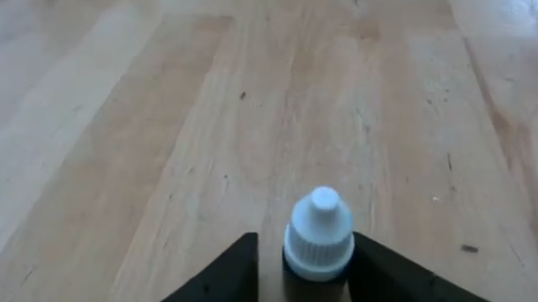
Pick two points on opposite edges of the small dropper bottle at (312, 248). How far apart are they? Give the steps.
Actual span ≈ 1.7 cm
Endpoints: (284, 242), (350, 256)
Span in the image = sqrt((350 - 284)^2 + (256 - 242)^2) = 67 px
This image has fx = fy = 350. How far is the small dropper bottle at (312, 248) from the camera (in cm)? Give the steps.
Depth = focal length * actual span / span in the image = 350 * 1.7 / 67 = 8.9 cm
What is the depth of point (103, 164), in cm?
15.4
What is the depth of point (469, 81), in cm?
17.6
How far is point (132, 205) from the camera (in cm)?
13.8
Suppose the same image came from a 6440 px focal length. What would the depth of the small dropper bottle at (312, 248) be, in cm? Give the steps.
Depth = focal length * actual span / span in the image = 6440 * 1.7 / 67 = 163.4 cm
